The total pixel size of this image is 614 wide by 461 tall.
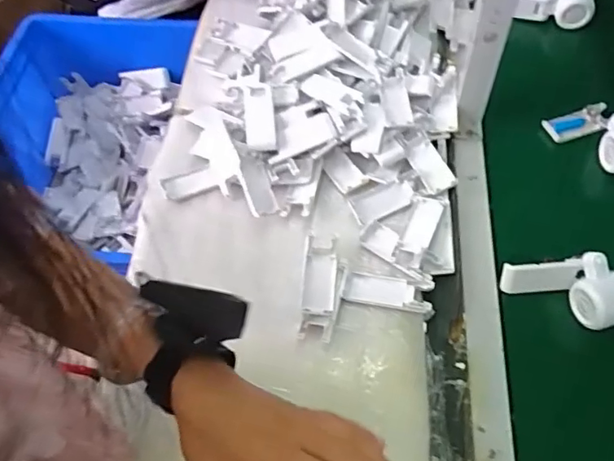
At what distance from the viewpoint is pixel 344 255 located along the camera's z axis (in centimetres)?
65.0

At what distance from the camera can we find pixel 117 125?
3.507 feet

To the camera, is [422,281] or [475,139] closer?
[422,281]

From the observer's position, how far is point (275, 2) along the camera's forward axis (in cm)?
90.4

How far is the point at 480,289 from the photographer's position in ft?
2.00

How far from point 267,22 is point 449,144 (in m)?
0.36

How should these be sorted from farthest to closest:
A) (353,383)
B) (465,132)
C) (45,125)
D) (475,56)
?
(45,125)
(465,132)
(475,56)
(353,383)

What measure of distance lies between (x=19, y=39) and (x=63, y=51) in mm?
76

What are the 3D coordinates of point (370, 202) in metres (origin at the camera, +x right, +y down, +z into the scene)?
(0.083, -0.036, 0.683)

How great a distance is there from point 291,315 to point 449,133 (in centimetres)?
33.8

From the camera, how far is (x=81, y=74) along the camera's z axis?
1078 mm

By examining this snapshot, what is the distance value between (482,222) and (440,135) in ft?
0.47

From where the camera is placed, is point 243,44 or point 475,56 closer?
point 475,56

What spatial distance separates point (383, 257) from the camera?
2.127 ft

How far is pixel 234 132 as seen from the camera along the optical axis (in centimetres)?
74.1

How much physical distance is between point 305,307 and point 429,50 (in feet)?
1.57

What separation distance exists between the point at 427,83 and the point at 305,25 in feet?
0.68

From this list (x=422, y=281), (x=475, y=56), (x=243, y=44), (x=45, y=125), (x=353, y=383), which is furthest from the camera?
(x=45, y=125)

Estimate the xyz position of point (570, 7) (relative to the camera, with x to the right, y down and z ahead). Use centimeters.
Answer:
(41.9, -35.3, 84.1)

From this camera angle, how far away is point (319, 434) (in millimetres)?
338

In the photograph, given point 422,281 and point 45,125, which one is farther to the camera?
point 45,125

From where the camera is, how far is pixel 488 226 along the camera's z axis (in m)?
0.65

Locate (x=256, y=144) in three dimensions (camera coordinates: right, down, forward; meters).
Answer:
(-0.065, -0.112, 0.710)
